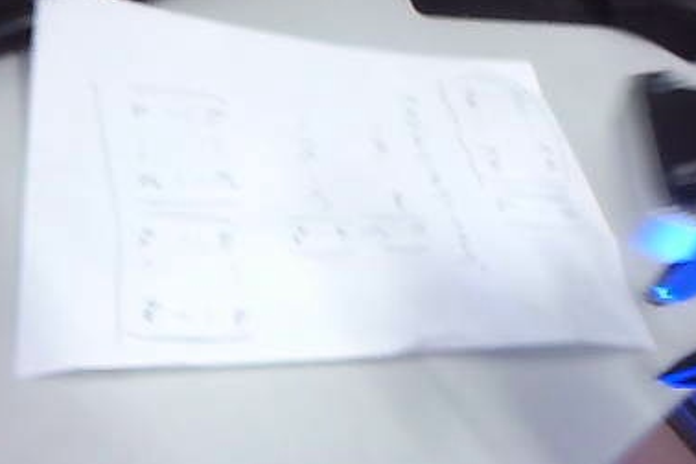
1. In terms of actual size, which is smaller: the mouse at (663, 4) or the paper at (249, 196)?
mouse
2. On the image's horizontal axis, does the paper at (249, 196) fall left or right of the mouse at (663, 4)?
left
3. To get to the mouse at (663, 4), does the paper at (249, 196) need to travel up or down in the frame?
up
